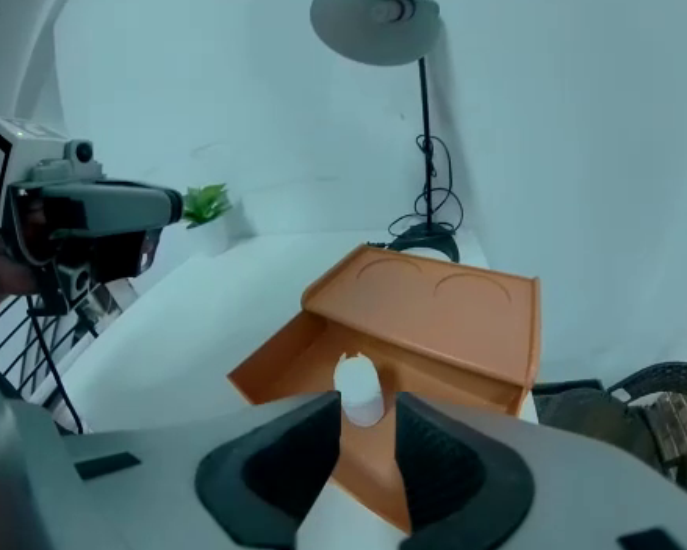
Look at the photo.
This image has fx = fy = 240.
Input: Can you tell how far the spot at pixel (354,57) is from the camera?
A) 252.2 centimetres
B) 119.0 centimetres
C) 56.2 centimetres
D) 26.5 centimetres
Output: D) 26.5 centimetres
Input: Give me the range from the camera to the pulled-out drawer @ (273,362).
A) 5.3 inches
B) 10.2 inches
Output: B) 10.2 inches
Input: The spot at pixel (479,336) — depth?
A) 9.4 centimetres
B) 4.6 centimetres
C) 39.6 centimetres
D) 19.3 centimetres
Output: D) 19.3 centimetres
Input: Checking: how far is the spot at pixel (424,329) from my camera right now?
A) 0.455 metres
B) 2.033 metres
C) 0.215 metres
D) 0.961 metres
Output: C) 0.215 metres
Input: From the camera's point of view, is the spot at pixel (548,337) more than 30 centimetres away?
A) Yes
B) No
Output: A) Yes
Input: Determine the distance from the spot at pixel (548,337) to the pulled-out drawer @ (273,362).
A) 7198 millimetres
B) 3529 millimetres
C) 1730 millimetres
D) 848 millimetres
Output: D) 848 millimetres
